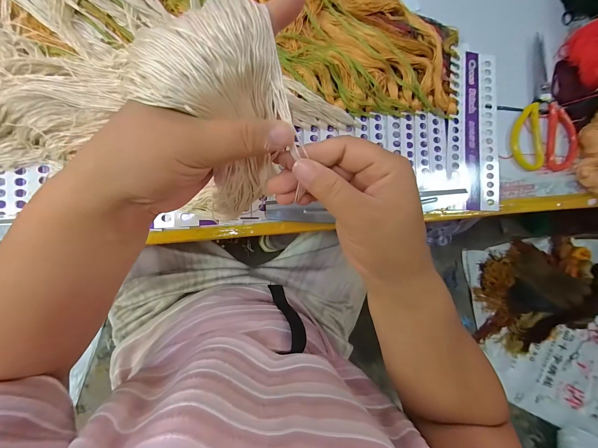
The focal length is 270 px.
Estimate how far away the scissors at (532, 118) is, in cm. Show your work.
Edge pixels: (549, 95), (549, 170)
Real size across the line of sight: about 11.8 cm
Size in pixels = 170 - 95 = 75 px
Distance = focal length * real size / size in pixels = 270 * 11.8 / 75 = 42.5 cm
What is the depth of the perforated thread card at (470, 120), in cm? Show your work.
Edge pixels: (473, 51), (473, 211)
Real size across the line of sight: about 24.4 cm
Size in pixels = 211 - 51 = 160 px
Distance = focal length * real size / size in pixels = 270 * 24.4 / 160 = 41.2 cm
